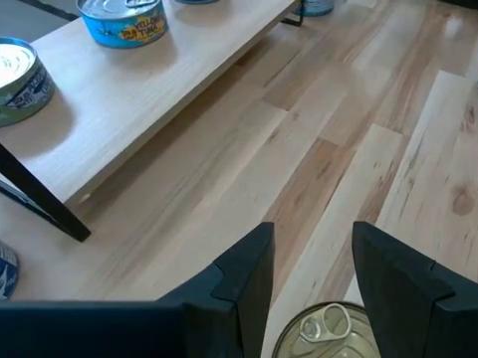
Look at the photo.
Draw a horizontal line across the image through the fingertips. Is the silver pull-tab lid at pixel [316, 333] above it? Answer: no
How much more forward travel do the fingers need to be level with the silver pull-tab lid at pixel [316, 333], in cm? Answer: 5.9
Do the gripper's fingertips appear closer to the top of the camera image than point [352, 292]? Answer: yes
